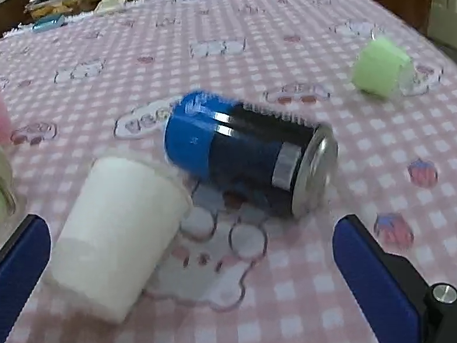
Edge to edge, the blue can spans 5.9 centimetres.
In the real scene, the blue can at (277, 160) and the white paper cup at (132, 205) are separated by 8.9 centimetres, point to point.
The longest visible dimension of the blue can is 11.9 centimetres.
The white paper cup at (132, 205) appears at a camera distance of 19.4 centimetres.
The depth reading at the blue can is 21.0 centimetres.
